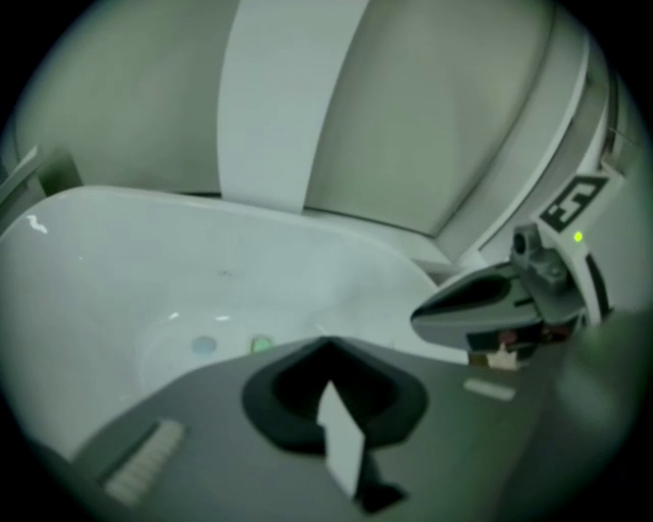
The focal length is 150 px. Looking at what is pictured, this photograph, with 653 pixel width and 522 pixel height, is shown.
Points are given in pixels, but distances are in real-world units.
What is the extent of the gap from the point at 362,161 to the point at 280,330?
68.2 cm

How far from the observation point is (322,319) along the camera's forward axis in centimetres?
60.4

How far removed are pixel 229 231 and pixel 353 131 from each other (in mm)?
456

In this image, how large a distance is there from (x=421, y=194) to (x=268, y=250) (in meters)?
0.65

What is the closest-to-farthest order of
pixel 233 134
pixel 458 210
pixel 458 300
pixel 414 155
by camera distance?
pixel 458 300 < pixel 233 134 < pixel 414 155 < pixel 458 210

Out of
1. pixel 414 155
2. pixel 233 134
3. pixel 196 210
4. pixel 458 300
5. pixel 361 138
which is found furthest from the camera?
pixel 414 155

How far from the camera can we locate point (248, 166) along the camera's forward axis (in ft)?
0.93

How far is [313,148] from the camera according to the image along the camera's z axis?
27.9 cm

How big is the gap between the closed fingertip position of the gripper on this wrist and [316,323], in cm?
54.3

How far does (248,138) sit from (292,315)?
1.918 feet

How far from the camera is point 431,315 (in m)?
0.11

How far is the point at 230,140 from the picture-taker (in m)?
0.23

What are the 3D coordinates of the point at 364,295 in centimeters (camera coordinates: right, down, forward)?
(12.5, 11.4, 49.9)

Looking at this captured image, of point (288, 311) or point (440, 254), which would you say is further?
point (440, 254)

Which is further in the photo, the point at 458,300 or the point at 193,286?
the point at 193,286

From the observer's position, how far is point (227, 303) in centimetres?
48.4

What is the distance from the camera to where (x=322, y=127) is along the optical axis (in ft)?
1.20

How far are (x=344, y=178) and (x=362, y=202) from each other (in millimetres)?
130

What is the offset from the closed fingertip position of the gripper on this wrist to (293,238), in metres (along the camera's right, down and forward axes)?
(-0.095, -0.112, 0.275)

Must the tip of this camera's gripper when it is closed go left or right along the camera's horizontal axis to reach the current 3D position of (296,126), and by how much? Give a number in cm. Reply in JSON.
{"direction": "left", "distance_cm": 6.8}

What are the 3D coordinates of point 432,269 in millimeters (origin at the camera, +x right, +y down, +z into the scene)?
(518, 43, 676)

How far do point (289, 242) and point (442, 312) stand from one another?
14.05 inches

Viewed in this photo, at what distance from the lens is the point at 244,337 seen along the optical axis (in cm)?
48.9

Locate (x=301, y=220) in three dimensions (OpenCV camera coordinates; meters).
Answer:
(-0.064, -0.099, 0.367)

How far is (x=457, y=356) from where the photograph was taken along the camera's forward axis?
0.860 feet

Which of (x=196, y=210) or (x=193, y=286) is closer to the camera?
(x=196, y=210)

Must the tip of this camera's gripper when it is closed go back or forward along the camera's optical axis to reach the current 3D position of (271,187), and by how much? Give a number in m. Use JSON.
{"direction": "forward", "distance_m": 0.222}
